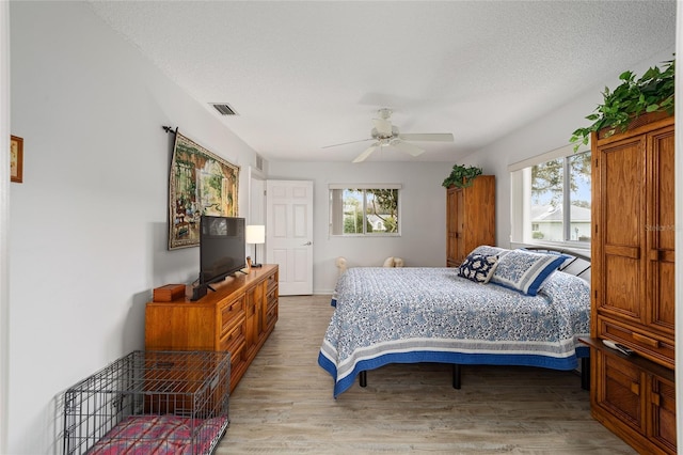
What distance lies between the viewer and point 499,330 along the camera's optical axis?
2.36 metres

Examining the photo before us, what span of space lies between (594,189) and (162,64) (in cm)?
305

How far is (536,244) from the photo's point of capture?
3.59 m

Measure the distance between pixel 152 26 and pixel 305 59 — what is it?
91cm

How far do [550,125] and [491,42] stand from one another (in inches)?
67.0

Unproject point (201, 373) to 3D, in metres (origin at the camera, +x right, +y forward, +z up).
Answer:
(-0.90, 2.04, -0.94)

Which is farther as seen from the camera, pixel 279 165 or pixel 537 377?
pixel 279 165

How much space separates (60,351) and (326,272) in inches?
171

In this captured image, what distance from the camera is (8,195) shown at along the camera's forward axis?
1.53 feet

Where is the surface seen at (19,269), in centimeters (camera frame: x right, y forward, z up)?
(-134, 132, -18)

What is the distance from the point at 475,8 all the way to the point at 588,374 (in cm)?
270

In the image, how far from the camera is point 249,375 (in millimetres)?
2695

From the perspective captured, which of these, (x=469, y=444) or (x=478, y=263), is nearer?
(x=469, y=444)

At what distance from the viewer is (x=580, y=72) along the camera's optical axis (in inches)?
92.3

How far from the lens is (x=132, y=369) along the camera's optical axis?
1971 mm

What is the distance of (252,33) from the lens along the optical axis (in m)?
1.88

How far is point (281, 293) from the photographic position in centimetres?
555

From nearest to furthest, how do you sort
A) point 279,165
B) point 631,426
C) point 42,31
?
1. point 42,31
2. point 631,426
3. point 279,165

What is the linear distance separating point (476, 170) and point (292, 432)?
369cm

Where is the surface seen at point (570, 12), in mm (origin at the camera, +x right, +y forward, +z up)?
(1229, 1698, 1155)

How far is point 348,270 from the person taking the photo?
12.6 ft

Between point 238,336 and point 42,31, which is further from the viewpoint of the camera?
point 238,336

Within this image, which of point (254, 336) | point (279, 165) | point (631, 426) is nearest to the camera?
point (631, 426)
